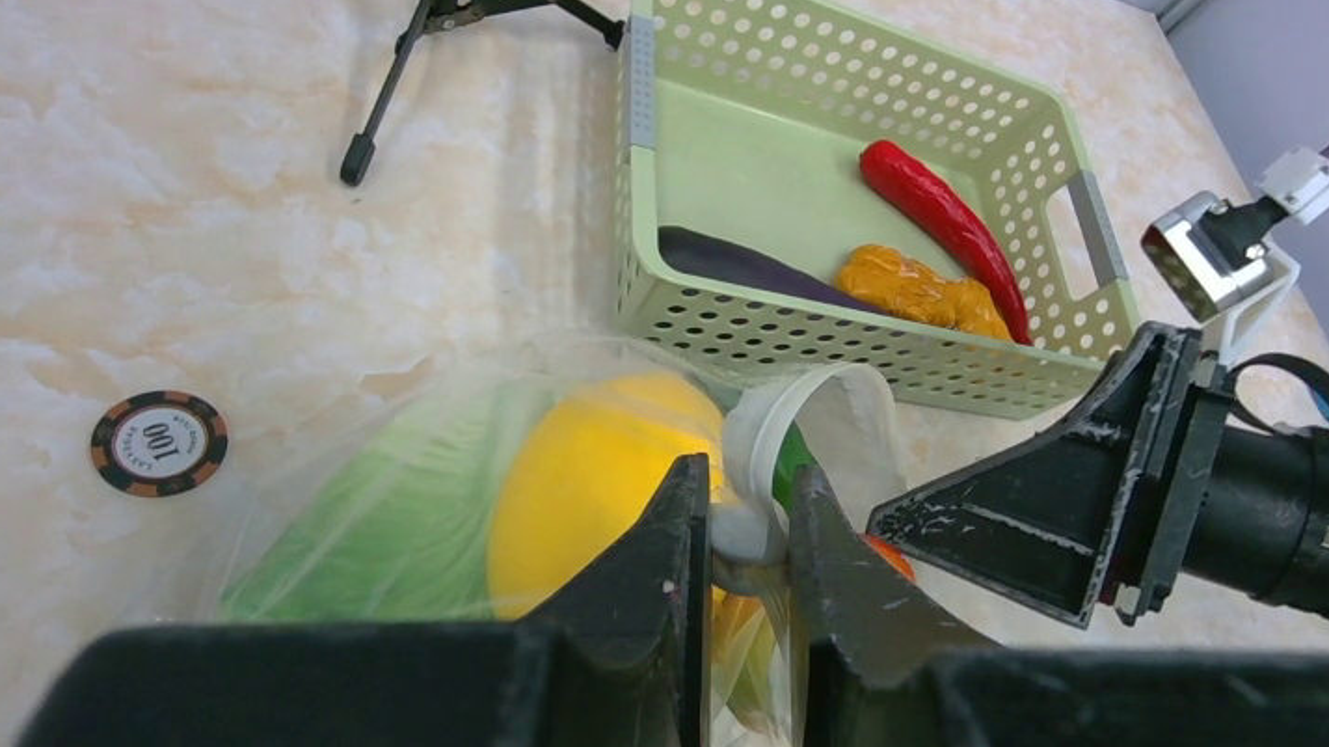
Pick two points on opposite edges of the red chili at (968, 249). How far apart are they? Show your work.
Physical size ≈ 14.2 cm
Edge pixels: (872, 145), (1025, 310)
Size in pixels = √((1025 - 872)² + (310 - 145)²) = 225 px
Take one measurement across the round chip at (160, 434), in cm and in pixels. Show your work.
Physical size ≈ 3.8 cm
Edge pixels: (160, 392), (160, 496)
Size in pixels = 496 - 392 = 104 px
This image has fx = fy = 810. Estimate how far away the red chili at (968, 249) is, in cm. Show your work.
Distance = focal length · physical size / size in pixels = 810 · 14.2 / 225 = 51.1 cm
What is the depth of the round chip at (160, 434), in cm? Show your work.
Distance = focal length · physical size / size in pixels = 810 · 3.8 / 104 = 29.6 cm
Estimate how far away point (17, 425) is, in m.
0.267
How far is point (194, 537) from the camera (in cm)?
27.6
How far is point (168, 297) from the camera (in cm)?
30.6
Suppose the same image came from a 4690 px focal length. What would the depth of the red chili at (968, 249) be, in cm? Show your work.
Distance = focal length · physical size / size in pixels = 4690 · 14.2 / 225 = 296.0 cm
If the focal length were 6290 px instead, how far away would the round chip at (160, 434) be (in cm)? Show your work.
Distance = focal length · physical size / size in pixels = 6290 · 3.8 / 104 = 229.8 cm
